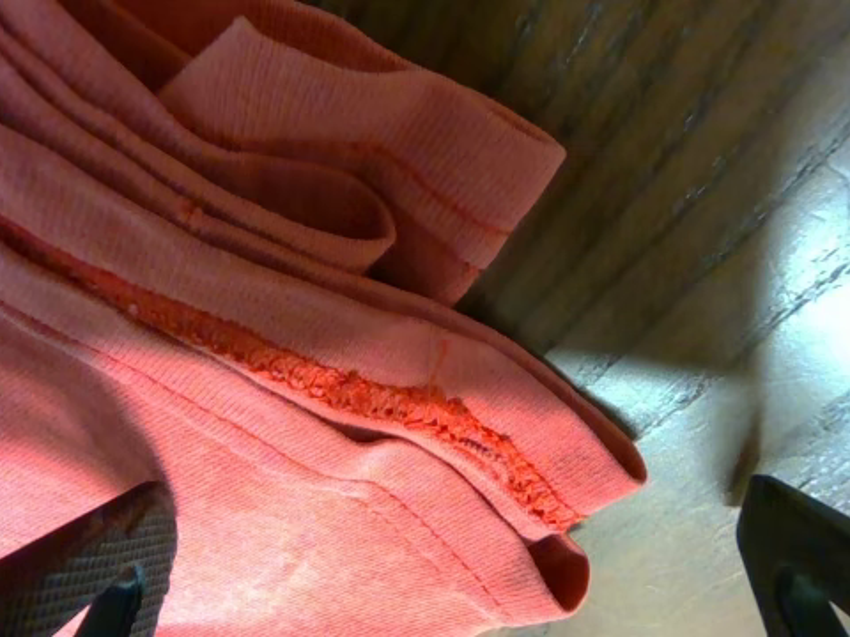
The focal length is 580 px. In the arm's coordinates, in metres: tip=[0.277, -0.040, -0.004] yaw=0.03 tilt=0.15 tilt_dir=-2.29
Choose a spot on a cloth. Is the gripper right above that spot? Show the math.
Cloth: pixel (211, 197)
Going straight down, the gripper lands at: (451, 520)
Error right in the picture ≈ -0.022 m
Error up in the picture ≈ 0.059 m
Picture right, in the arm's axes = (cos(yaw), sin(yaw)) = (cos(0.03), sin(0.03)) = (1.000, 0.030)
Picture up, in the arm's axes = (-sin(yaw), cos(yaw)) = (-0.030, 1.000)
Move = error right × picture right + error up × picture up = -0.022 × (1.000, 0.030) + 0.059 × (-0.030, 1.000) = (-0.024, 0.058) m
Target = tip + move = (0.277, -0.040) + (-0.024, 0.058) = (0.253, 0.018) m
Distance to move = √((-0.024)² + 0.058²) = 0.063 m
Lined up (within 0.02 m)? 0.063 ≥ 0.02, so no
